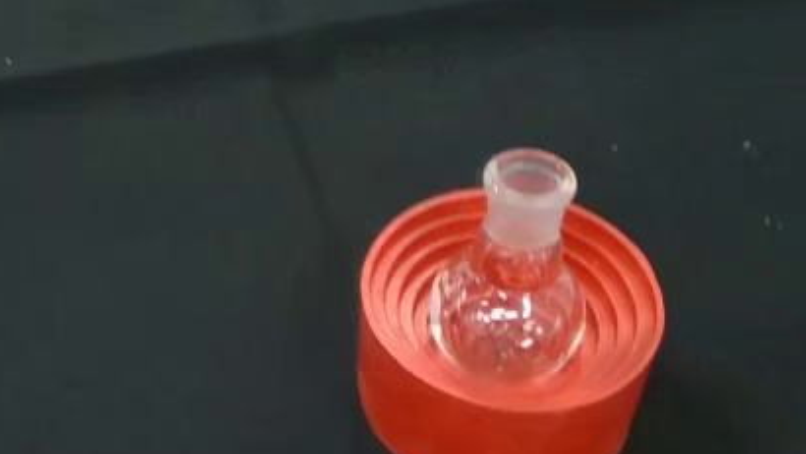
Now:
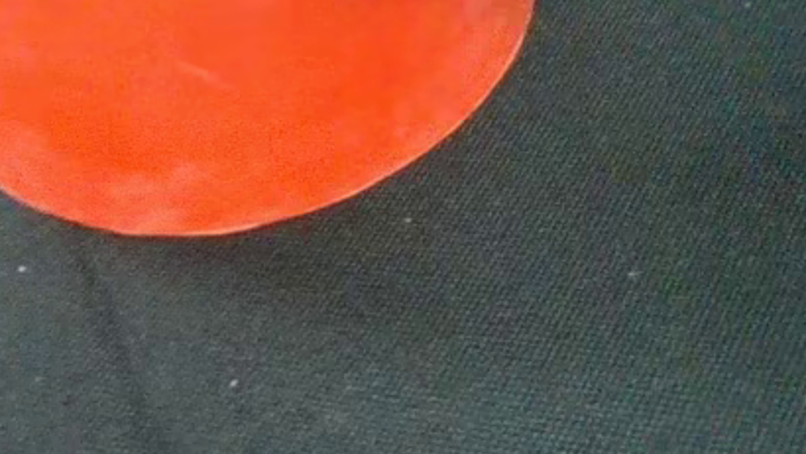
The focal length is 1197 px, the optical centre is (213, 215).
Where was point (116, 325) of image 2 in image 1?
out of view
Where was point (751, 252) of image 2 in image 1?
out of view
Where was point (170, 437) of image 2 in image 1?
out of view
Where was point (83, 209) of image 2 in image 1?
out of view
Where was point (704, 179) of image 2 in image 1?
out of view
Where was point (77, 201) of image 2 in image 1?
out of view
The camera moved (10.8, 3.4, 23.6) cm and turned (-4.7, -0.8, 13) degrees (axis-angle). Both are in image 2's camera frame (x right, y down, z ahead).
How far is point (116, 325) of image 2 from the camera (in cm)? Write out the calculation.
In image 1: out of view, so can't triangulate
Depth by eye ≈ 15.2 cm
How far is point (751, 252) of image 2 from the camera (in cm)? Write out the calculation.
In image 1: out of view, so can't triangulate
Depth by eye ≈ 13.9 cm
